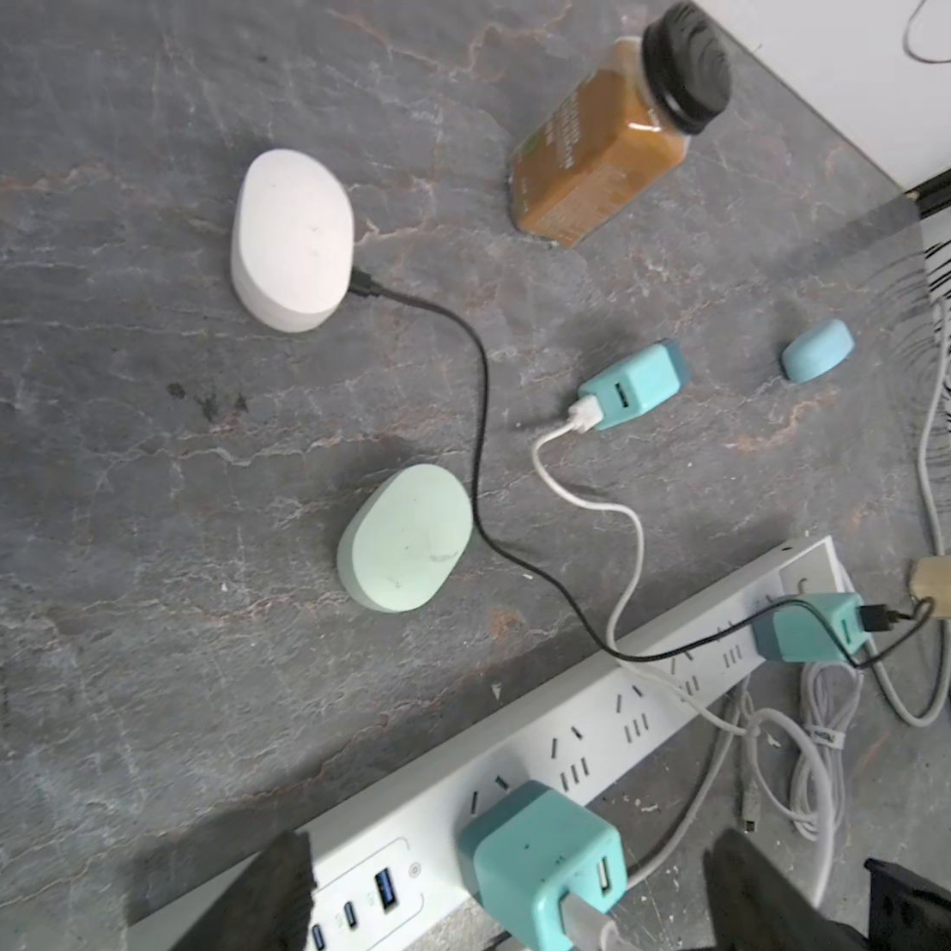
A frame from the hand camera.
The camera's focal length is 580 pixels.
Q: How far apart sideways are the gripper tips and the power strip, and in what direction? [cm]
A: To be in line with the power strip, the fingertips should slide 3.4 cm right.
Q: What's the along-axis gap between the gripper tips and the power strip? [cm]
A: In the gripper's forward direction, the gap from the tips to the power strip measures 12.4 cm.
